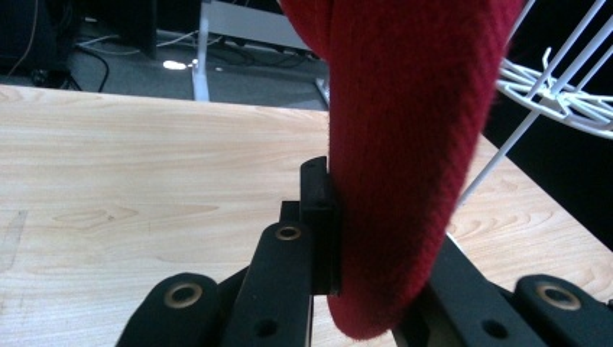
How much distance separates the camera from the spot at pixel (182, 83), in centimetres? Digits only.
152.8
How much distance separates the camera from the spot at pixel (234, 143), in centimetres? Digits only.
39.4
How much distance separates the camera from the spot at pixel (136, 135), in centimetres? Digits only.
35.2
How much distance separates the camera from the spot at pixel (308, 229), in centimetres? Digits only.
7.5
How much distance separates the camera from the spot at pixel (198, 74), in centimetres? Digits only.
156.1
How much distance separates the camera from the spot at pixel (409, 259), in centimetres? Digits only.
6.1
